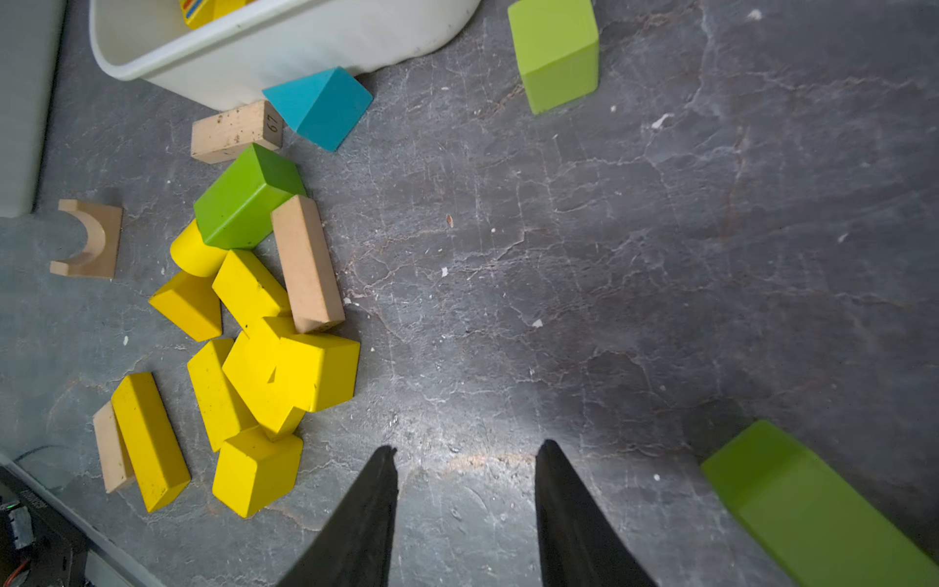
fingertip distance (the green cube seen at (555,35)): 14.8 centimetres.
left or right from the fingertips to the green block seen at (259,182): Left.
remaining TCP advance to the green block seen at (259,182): 12.5 centimetres.
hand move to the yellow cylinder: Left: 17.0 centimetres, up: 0.8 centimetres, forward: 13.0 centimetres.
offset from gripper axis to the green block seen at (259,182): Left: 11.5 centimetres, up: 5.3 centimetres.
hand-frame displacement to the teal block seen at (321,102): Left: 7.7 centimetres, up: 9.0 centimetres, forward: 13.4 centimetres.
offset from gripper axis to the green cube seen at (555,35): Right: 3.5 centimetres, up: 11.1 centimetres.
